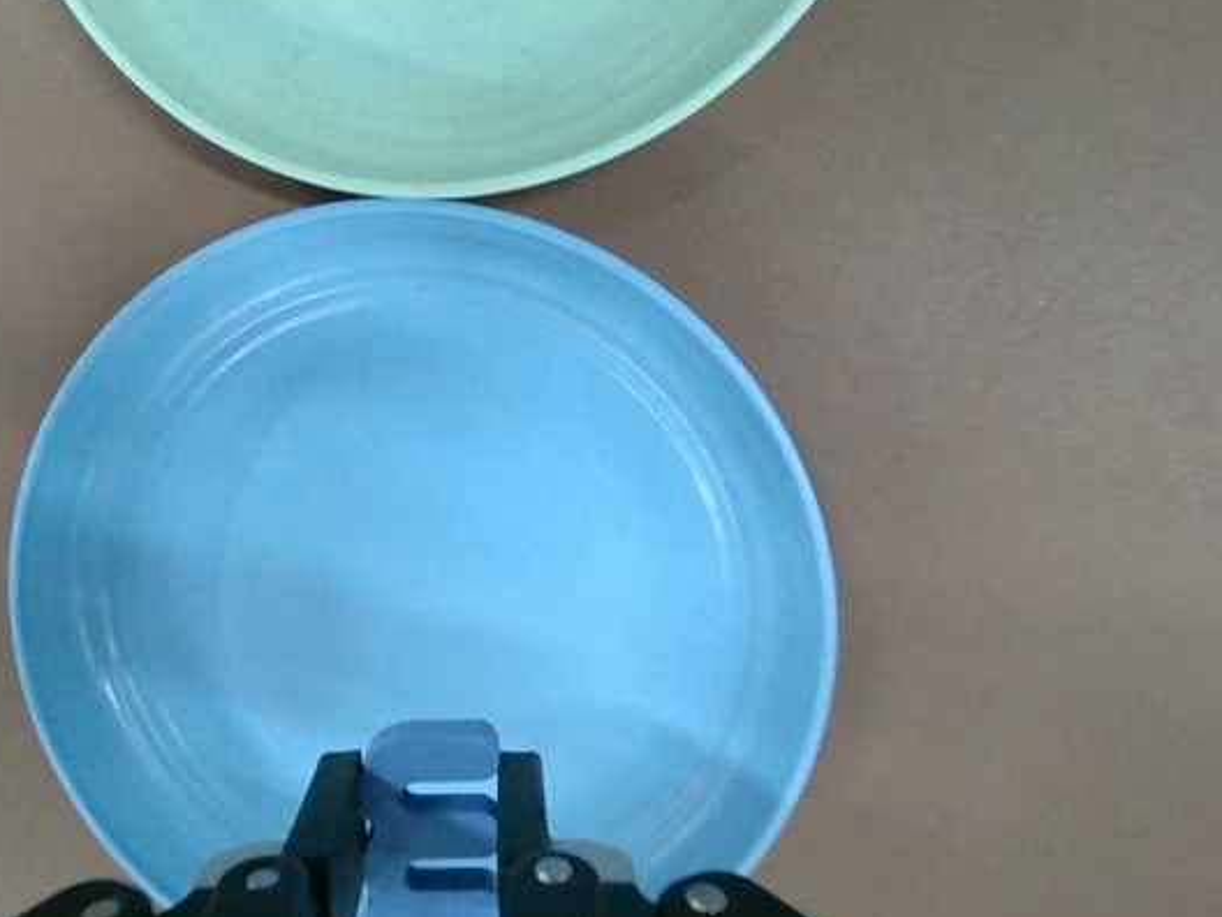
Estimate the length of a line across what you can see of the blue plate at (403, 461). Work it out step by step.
True span ≈ 19.1 cm
Edge pixels: (11, 558), (823, 538)
Span in pixels = √((823 − 11)² + (558 − 538)²) = 812 px
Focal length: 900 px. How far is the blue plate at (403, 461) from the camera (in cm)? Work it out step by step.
Distance = focal length × true span ÷ span in pixels = 900 × 19.1 ÷ 812 = 21.2 cm
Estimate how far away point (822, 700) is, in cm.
19.9
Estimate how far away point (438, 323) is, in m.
0.218
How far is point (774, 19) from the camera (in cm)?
18.1
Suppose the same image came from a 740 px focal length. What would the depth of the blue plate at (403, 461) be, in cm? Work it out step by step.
Distance = focal length × true span ÷ span in pixels = 740 × 19.1 ÷ 812 = 17.4 cm
